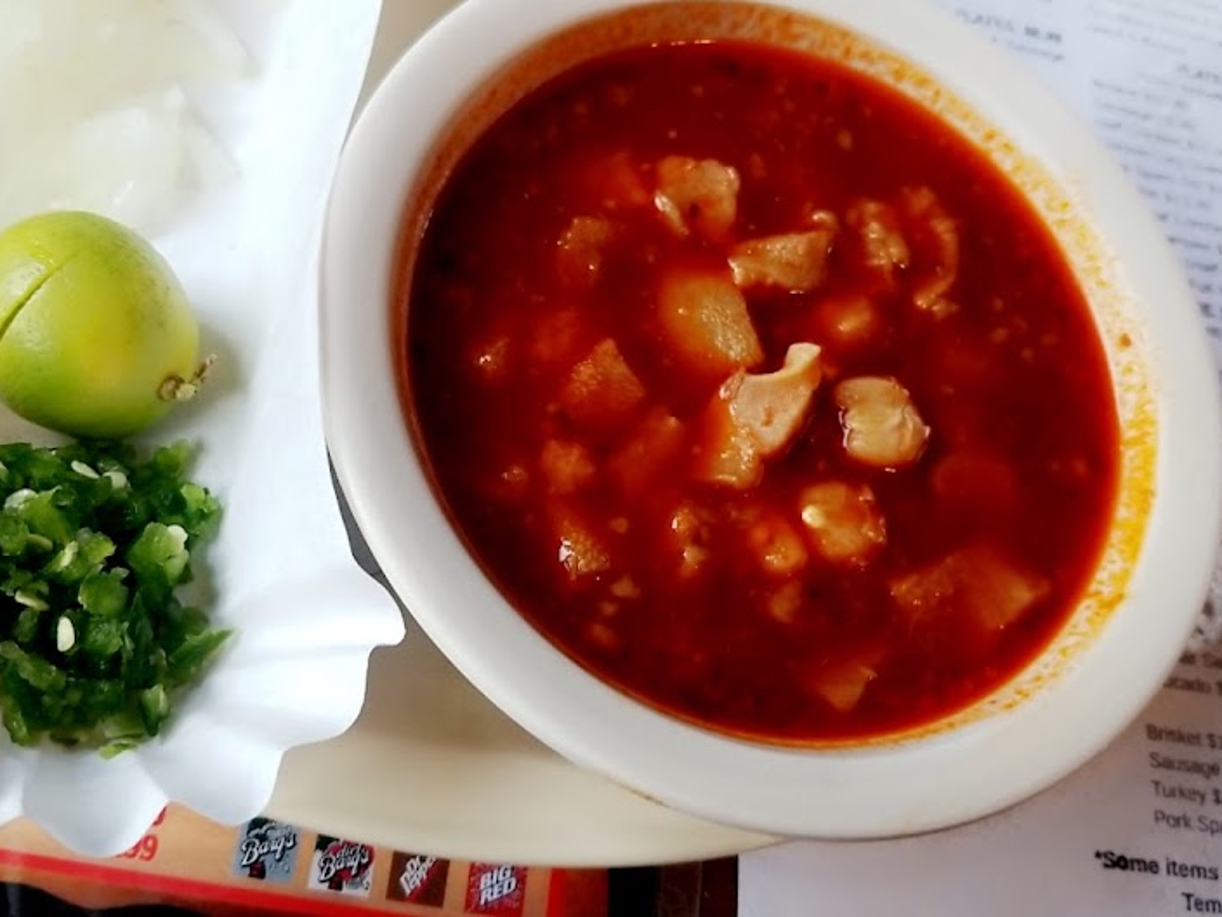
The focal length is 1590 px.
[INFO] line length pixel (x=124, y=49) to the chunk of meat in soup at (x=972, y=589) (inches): 6.8
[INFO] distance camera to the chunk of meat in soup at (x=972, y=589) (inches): 10.2
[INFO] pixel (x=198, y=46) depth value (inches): 11.3
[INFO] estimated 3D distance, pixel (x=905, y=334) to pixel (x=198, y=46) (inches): 5.4
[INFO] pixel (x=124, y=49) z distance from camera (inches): 11.1
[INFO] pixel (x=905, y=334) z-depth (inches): 10.9
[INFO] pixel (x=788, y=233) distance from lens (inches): 10.9
